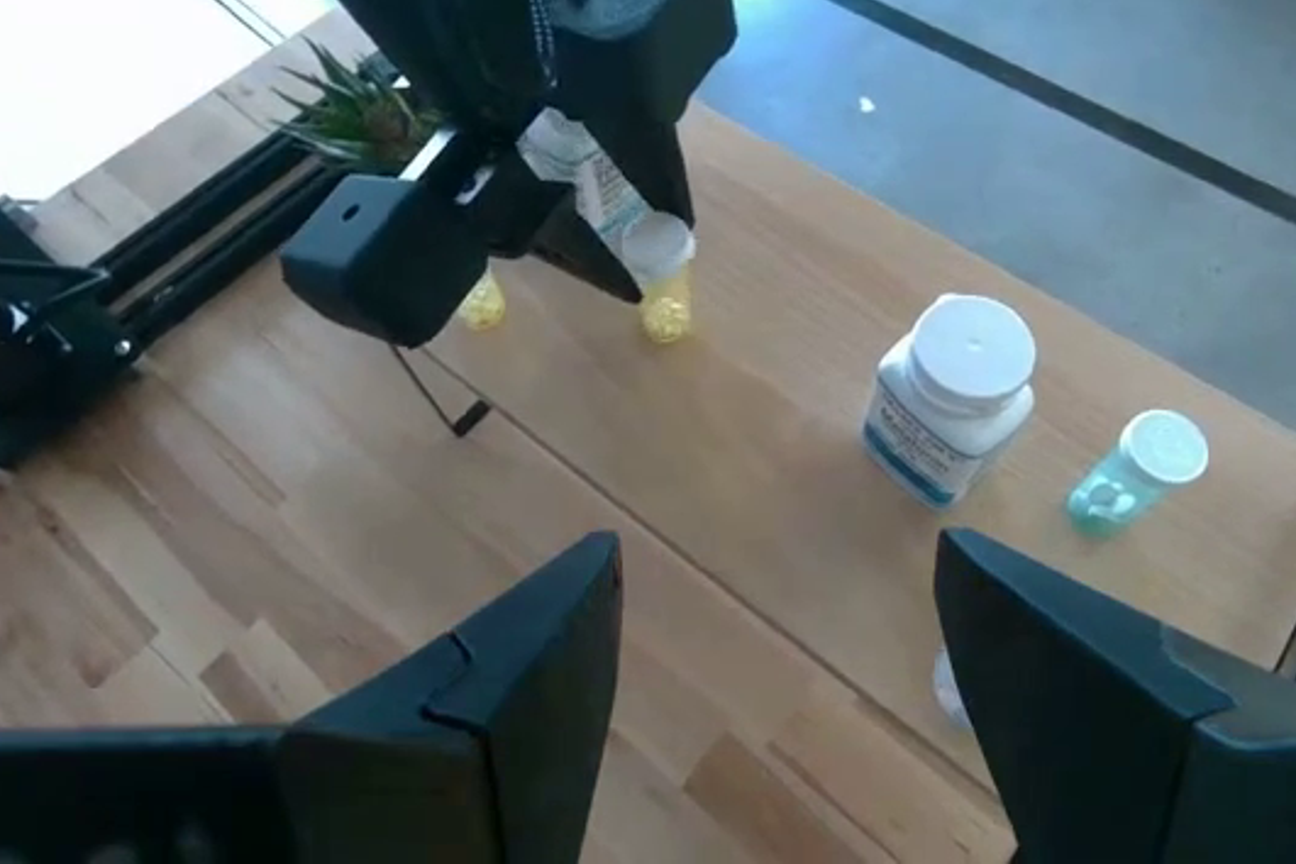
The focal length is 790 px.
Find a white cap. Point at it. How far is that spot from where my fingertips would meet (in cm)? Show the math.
Where the fingertips would meet: pixel (792, 562), depth ≈ 10.9 cm
White cap: pixel (1165, 445), depth ≈ 25.9 cm
Forward = object depth − fingertip depth = 25.9 − 10.9 = 15.0 cm
Right of the fingertips ≈ 13.7 cm
Down from the fingertips ≈ -1.3 cm
Distance = √(forward² + right² + down²) = √(15.0² + 13.7² + (-1.3)²) = 20.4 cm
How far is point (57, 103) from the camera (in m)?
0.665
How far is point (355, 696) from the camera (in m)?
0.061
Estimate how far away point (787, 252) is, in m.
0.378
